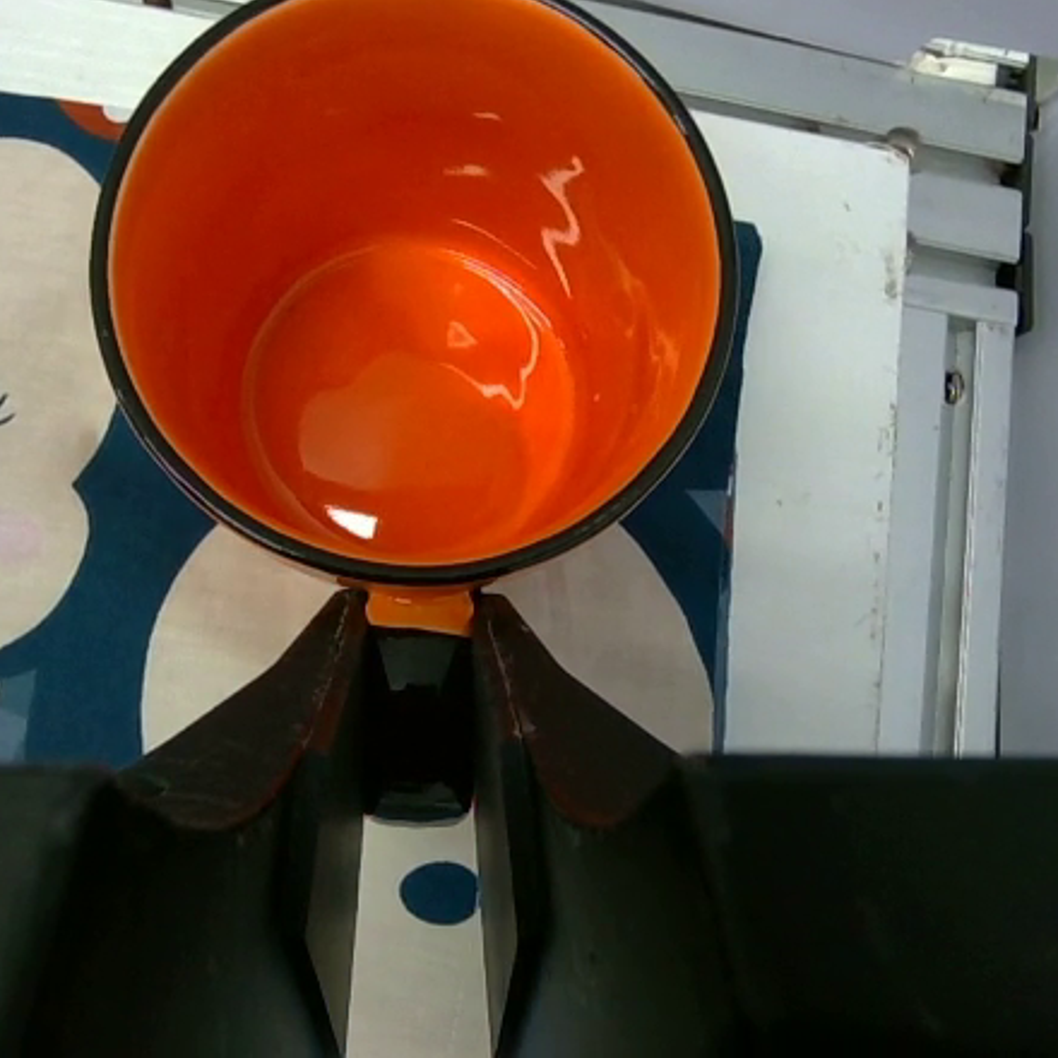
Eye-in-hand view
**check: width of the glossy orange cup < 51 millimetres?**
No

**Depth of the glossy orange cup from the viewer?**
164 millimetres

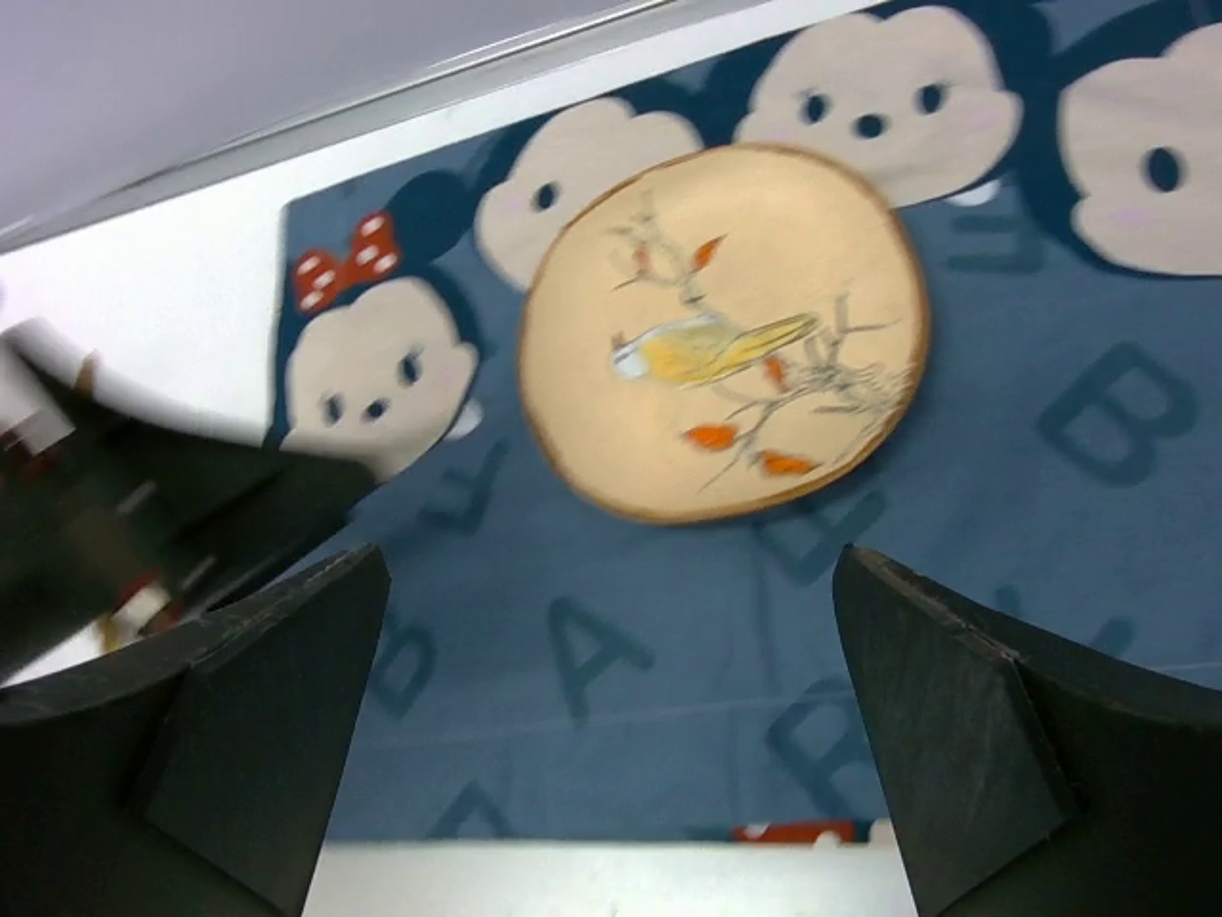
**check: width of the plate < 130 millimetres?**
No

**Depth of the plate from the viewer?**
374 millimetres

